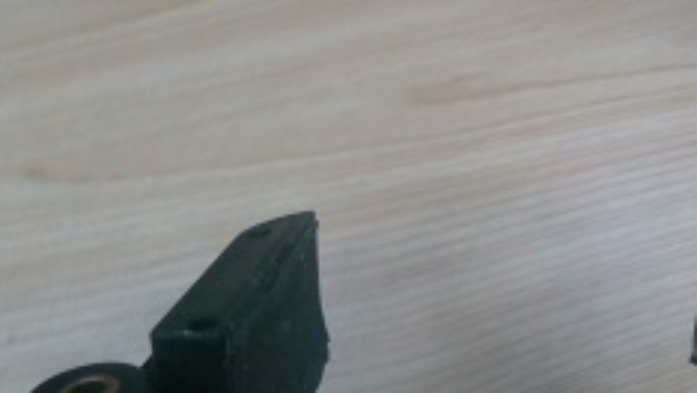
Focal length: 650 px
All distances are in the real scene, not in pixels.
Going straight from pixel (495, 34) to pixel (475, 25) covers 0.7 centimeters.
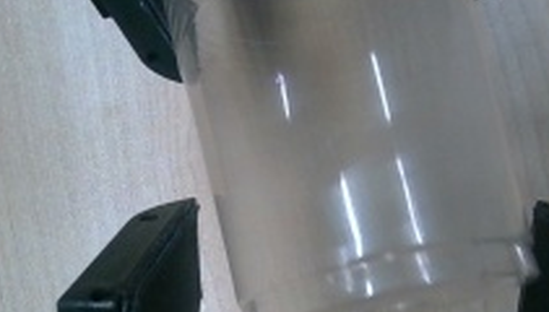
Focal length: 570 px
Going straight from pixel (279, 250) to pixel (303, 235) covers 0.5 centimeters.
